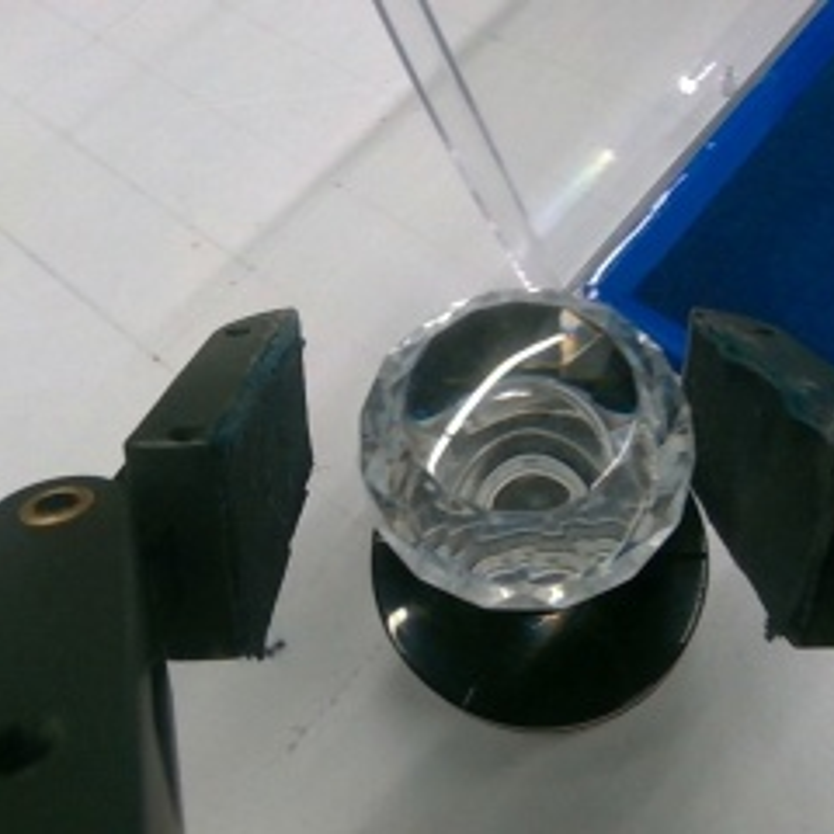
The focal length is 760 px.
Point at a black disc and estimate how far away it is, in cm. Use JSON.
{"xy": [540, 668], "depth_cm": 11.1}
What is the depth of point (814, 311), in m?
0.136
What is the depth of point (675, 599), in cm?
11.3
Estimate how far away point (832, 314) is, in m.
0.135
